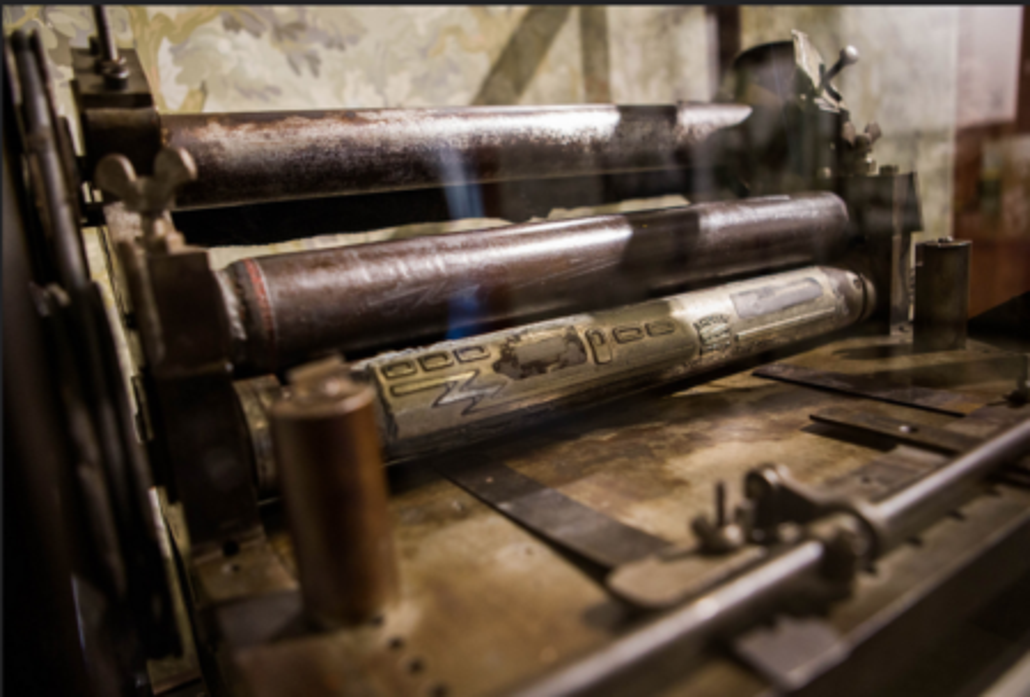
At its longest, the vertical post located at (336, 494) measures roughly 0.108 metres.
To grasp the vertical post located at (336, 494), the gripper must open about 0.042 metres.
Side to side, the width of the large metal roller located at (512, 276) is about 0.057 metres.
